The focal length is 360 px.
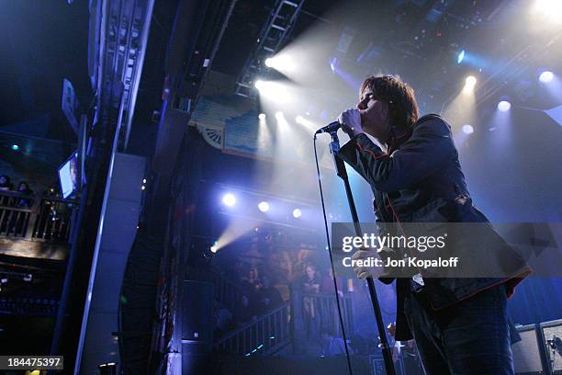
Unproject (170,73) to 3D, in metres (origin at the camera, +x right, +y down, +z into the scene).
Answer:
(-1.70, -1.75, 5.61)

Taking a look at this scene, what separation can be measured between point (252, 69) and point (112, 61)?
2613mm

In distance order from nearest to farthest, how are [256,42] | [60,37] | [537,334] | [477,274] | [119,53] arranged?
[477,274]
[537,334]
[119,53]
[256,42]
[60,37]

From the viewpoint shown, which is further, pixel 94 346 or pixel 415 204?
pixel 94 346

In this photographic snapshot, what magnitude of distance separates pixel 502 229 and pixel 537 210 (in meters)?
7.32

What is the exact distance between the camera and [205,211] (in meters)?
8.93

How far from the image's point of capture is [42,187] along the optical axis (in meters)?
10.8

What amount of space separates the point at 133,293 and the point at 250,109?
17.0 ft

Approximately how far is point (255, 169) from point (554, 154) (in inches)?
274

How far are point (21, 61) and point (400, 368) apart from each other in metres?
11.5

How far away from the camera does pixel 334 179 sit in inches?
443

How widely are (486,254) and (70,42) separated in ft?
33.8

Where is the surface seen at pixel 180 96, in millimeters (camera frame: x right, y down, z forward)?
(-1562, -1420, 5664)

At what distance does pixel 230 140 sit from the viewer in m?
9.14

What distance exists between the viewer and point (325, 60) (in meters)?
7.89

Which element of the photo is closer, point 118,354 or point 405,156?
point 405,156

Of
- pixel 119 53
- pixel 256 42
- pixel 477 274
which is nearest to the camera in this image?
pixel 477 274

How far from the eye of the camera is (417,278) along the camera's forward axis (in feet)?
4.58

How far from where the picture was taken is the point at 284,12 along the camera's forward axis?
570 centimetres

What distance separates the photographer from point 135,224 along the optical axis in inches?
277

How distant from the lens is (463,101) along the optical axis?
742cm

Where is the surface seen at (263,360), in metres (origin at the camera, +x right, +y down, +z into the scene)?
(-0.30, 2.88, 6.07)

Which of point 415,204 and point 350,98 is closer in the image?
point 415,204
